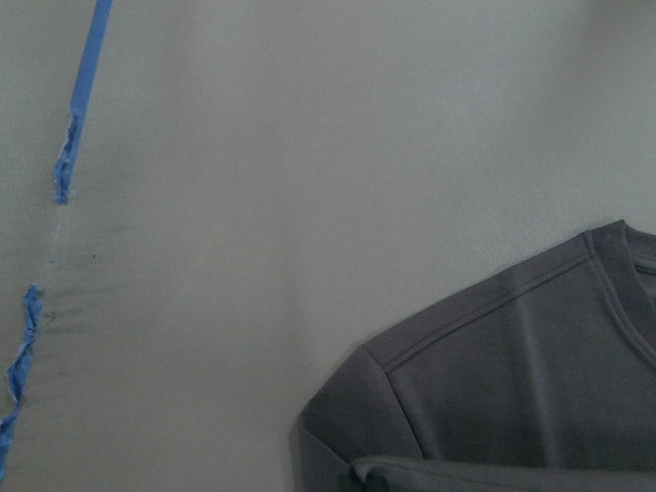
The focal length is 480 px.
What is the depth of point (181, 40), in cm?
29.1
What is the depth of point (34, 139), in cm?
26.3
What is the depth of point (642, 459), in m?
0.217
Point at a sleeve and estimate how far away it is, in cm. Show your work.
Pixel: (354, 419)
Edges: (301, 438), (397, 399)
Size in pixels = sqrt((397 - 301)**2 + (438 - 399)**2) = 104 px
Physical size ~ 4.8 cm
Distance from the camera = focal length * physical size / size in pixels = 480 * 4.8 / 104 = 22.2 cm
